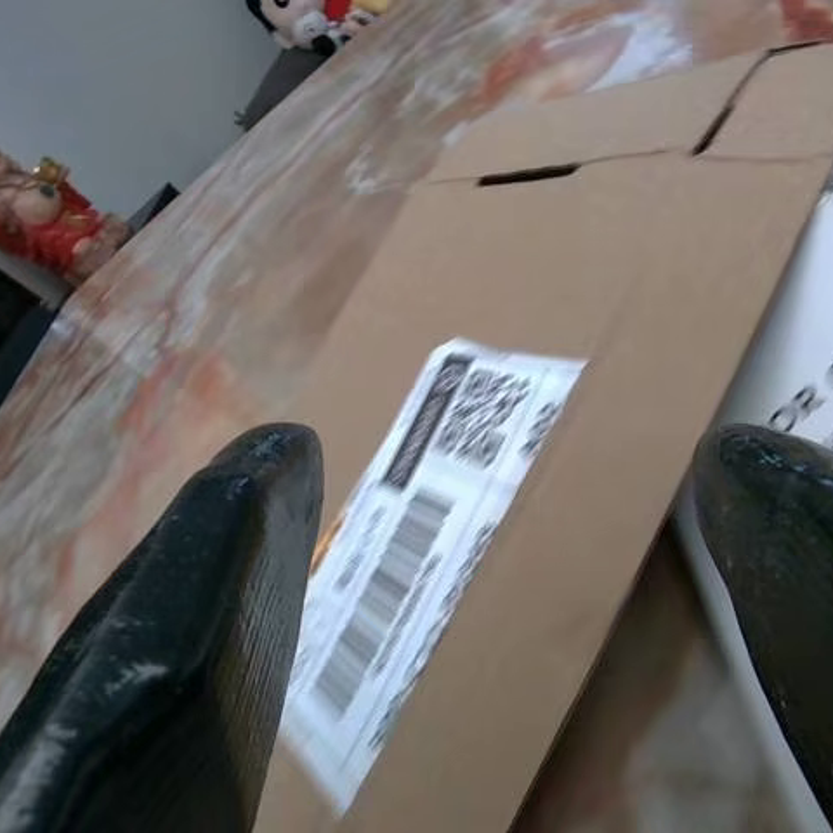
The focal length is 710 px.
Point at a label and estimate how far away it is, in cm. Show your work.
Pixel: (432, 505)
Edge pixels: (295, 756), (511, 351)
Span in pixels = √((511 − 295)² + (756 − 351)²) = 459 px
Actual span ≈ 10.4 cm
Distance from the camera = focal length × actual span ÷ span in pixels = 710 × 10.4 ÷ 459 = 16.1 cm
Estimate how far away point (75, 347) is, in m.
0.68
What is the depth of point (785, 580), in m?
0.08
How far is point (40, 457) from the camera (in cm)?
52.6
